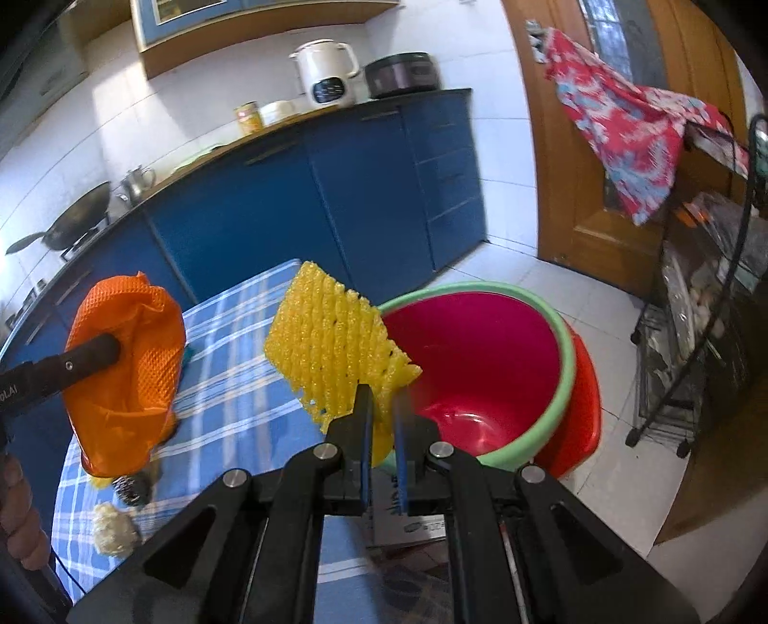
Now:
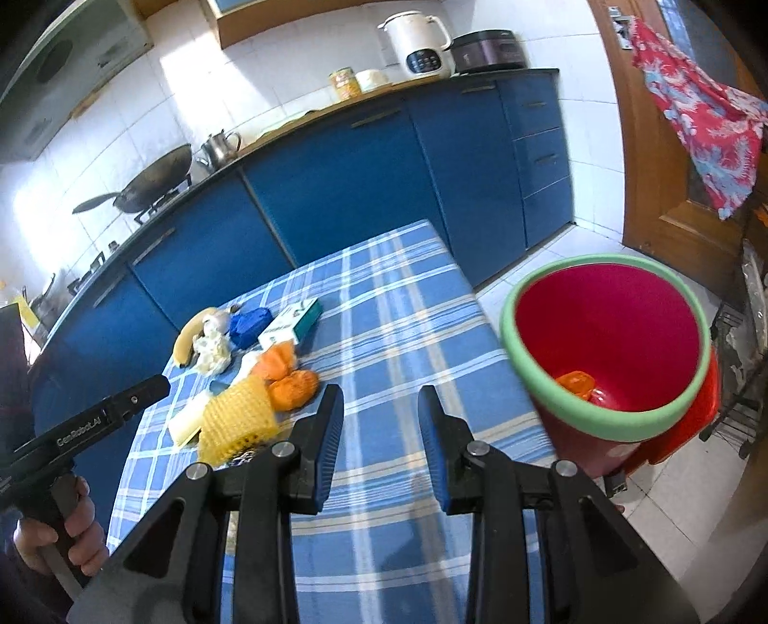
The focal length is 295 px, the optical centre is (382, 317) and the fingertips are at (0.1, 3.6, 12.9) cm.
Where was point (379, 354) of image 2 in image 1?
[223, 395]
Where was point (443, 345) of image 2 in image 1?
[267, 390]
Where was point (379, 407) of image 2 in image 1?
[215, 443]
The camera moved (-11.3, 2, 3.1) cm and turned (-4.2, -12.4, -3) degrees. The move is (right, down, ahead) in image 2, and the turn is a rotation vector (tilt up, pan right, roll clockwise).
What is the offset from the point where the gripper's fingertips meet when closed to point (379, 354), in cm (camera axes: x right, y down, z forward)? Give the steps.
In image 1: (223, 395)
Lens distortion: too large to triangulate
Estimated depth ≈ 29.3 cm
Right of the camera = (x − centre x) × depth ÷ focal length = (379 − 382) × 29.3 ÷ 295 = -0.3 cm
Down from the camera = (y − centre y) × depth ÷ focal length = (354 − 317) × 29.3 ÷ 295 = 3.7 cm
From the fingertips = (right, down, depth) − fingertips = (-0.3, 3.7, 29.3) − (0.1, 3.6, 12.9) = (-0.4, 0.1, 16.4) cm
Would the fingertips close on that exact spot? no
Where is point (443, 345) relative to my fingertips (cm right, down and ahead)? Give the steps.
In image 1: (267, 390)
Lens distortion: too large to triangulate
Estimated depth ≈ 27.0 cm
Right of the camera = (x − centre x) × depth ÷ focal length = (443 − 382) × 27.0 ÷ 295 = 5.6 cm
Down from the camera = (y − centre y) × depth ÷ focal length = (345 − 317) × 27.0 ÷ 295 = 2.6 cm
From the fingertips = (right, down, depth) − fingertips = (5.6, 2.6, 27.0) − (0.1, 3.6, 12.9) = (5.5, -1.0, 14.1) cm
Would the fingertips close on that exact spot? no
